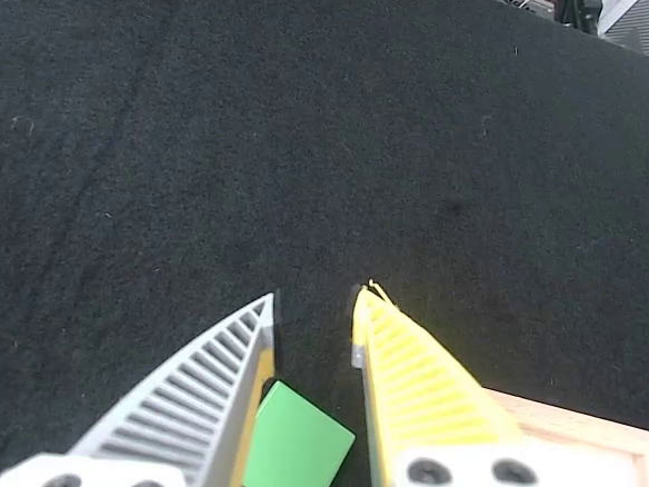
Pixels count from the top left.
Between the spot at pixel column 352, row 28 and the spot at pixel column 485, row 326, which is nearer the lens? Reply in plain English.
For the spot at pixel column 485, row 326 versus the spot at pixel column 352, row 28, closer to the camera is the spot at pixel column 485, row 326.
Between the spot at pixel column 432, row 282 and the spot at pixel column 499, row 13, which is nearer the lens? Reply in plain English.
For the spot at pixel column 499, row 13 versus the spot at pixel column 432, row 282, closer to the camera is the spot at pixel column 432, row 282.
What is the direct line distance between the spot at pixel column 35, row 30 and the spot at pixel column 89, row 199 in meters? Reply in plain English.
Measured in 3D, the distance from the spot at pixel column 35, row 30 to the spot at pixel column 89, row 199 is 0.093 m.
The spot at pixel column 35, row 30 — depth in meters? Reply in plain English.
The distance from the camera to the spot at pixel column 35, row 30 is 0.229 m.
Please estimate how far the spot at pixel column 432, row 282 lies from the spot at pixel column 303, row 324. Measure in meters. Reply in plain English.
The actual distance between the spot at pixel column 432, row 282 and the spot at pixel column 303, row 324 is close to 0.063 m.
